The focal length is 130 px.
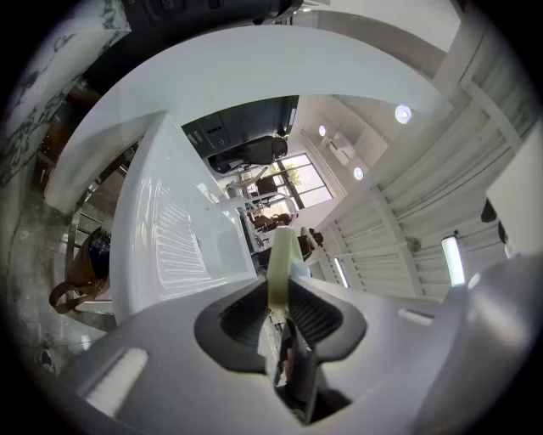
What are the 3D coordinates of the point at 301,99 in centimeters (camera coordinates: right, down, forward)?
(117.6, -496.7, 422.5)

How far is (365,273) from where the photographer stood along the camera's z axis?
112.54 inches

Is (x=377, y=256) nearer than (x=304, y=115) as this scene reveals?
Yes

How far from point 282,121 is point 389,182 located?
187.8 centimetres

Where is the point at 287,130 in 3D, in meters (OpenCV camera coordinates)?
(0.091, -0.590, 0.770)

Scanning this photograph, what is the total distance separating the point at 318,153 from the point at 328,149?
0.69 meters

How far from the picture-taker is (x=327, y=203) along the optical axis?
5.67 meters

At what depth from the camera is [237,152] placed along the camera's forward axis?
124.5 cm

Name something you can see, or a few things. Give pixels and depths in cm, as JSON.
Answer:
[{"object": "green strip", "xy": [281, 266], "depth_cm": 10.7}]

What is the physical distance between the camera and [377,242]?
88.93 inches

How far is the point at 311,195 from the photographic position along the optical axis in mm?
5991

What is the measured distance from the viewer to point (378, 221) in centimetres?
205.8

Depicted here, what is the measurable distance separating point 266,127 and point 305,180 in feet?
19.09

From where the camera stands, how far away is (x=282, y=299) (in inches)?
3.93

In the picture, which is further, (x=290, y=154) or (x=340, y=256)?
(x=290, y=154)

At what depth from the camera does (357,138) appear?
4.33 m

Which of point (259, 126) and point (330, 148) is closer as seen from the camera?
point (259, 126)

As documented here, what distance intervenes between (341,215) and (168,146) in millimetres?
3599
